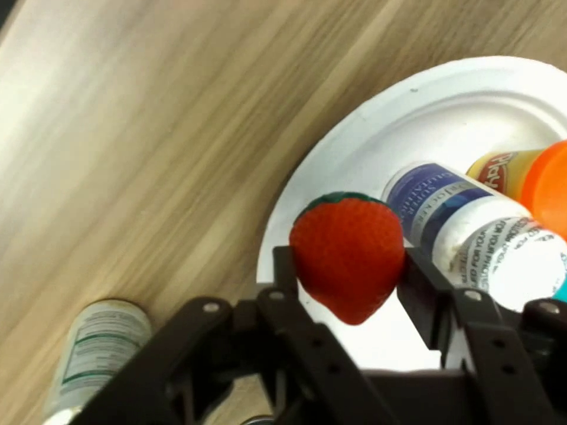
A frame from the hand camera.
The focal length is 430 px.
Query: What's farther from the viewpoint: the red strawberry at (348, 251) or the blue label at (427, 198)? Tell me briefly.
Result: The blue label is the more distant one.
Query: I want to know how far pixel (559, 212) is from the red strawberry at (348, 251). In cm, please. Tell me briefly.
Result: That's roughly 11.6 cm.
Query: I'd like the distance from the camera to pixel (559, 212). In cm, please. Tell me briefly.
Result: The depth is 20.1 cm.
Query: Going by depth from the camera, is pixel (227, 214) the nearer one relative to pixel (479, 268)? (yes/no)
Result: No
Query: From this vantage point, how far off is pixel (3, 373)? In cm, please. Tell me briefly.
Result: 22.8 cm, roughly.
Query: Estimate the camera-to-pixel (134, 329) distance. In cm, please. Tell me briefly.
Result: Its depth is about 21.1 cm.
